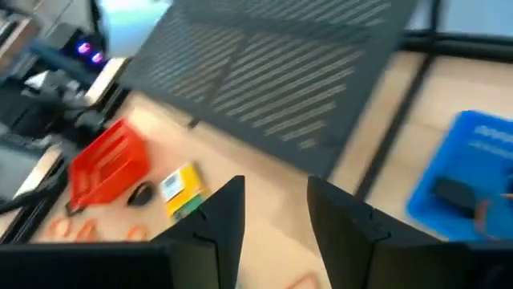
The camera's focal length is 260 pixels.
end effector approach distance the blue basket located at (473, 160) - 15 cm
the blue basket located at (473, 160) left or right of hand - right
